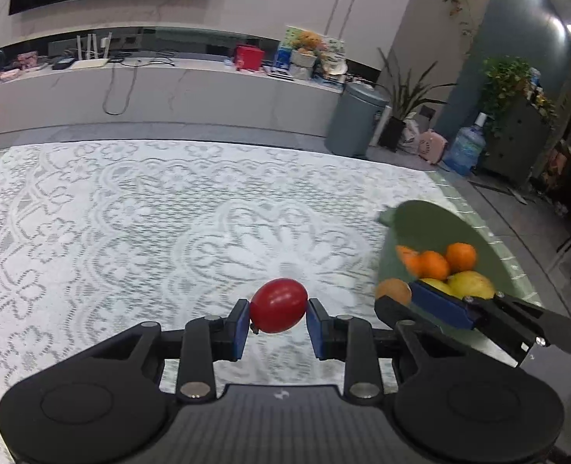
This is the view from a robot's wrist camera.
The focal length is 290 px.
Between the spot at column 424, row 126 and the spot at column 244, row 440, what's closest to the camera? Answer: the spot at column 244, row 440
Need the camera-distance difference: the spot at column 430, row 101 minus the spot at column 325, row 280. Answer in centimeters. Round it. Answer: 123cm
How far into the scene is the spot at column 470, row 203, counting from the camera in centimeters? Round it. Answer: 176cm
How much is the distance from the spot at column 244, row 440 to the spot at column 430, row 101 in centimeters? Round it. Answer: 198cm
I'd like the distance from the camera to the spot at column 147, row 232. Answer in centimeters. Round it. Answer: 29cm
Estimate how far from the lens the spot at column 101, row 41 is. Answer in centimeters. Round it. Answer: 104cm
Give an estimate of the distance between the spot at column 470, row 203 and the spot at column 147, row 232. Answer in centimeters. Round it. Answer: 210cm
